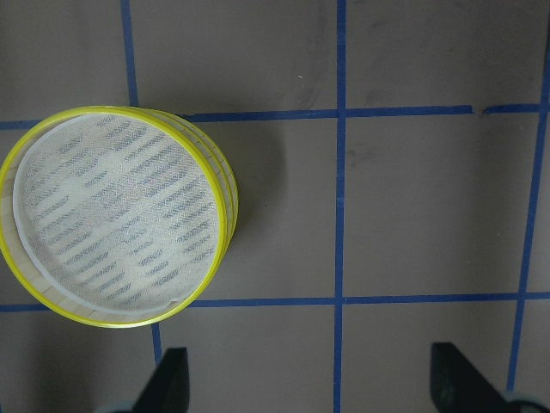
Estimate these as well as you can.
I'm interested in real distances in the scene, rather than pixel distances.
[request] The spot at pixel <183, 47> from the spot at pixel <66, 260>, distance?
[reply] Somewhere around 26.6 cm.
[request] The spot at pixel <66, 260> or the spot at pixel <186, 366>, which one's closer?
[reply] I'd say the spot at pixel <186, 366>.
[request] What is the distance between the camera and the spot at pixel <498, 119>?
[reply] The spot at pixel <498, 119> sits about 46.6 cm away.
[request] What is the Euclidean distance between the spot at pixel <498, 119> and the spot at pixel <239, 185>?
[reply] I'd say 31.7 cm.
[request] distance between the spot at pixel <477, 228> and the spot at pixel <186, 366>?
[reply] 45.2 cm or so.
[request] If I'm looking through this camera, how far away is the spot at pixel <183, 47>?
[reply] 45.3 cm or so.
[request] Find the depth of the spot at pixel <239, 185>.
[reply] It's roughly 48.8 cm from the lens.
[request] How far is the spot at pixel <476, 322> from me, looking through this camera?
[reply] About 52.5 cm from the camera.
